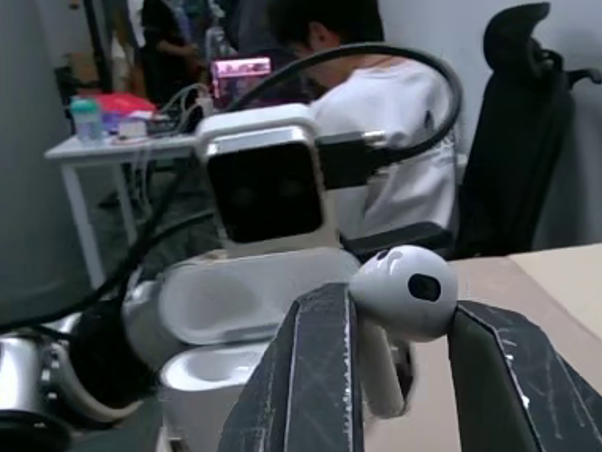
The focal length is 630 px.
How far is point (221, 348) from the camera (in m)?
0.217
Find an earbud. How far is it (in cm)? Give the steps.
Pixel: (405, 290)
Endpoints: (374, 257), (448, 331)
Apparent size = √((448 - 374)² + (331 - 257)²) = 105 px
Physical size ≈ 1.6 cm
Distance = focal length · physical size / apparent size = 630 · 1.6 / 105 = 9.6 cm
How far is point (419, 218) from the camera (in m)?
1.242
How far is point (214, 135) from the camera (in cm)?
21.5
